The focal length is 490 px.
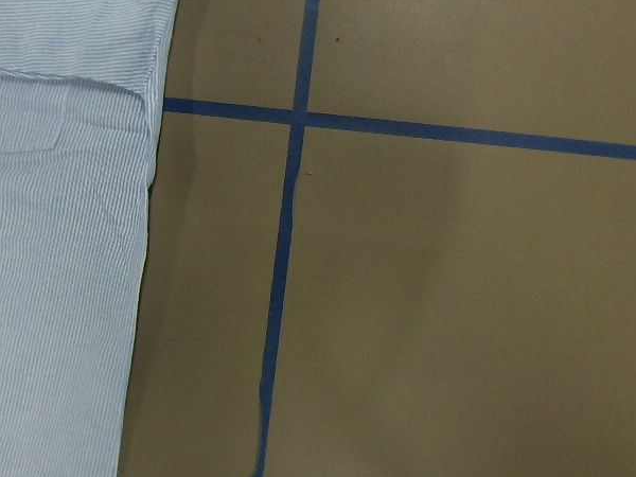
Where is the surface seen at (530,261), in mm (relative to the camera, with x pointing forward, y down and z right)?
(336, 16, 146)

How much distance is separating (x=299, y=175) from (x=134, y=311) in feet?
0.486

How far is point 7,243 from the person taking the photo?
1.130 feet

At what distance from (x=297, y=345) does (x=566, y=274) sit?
19.2 cm

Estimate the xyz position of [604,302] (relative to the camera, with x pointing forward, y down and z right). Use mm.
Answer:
(335, 44, 197)

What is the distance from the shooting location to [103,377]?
0.342 m

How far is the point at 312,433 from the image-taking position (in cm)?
34.1

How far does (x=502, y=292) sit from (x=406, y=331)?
0.072 m

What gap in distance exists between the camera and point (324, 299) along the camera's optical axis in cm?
34.0

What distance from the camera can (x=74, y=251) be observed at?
0.344m

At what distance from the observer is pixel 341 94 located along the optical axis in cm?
33.9

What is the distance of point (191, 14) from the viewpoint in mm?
342

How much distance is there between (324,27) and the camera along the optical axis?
340mm

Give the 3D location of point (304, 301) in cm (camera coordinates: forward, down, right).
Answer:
(34.1, 4.4, -0.9)

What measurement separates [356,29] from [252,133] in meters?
0.102

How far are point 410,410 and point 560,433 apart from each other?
0.339 ft

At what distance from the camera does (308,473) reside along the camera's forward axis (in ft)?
1.118

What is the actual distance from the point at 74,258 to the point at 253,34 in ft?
0.657
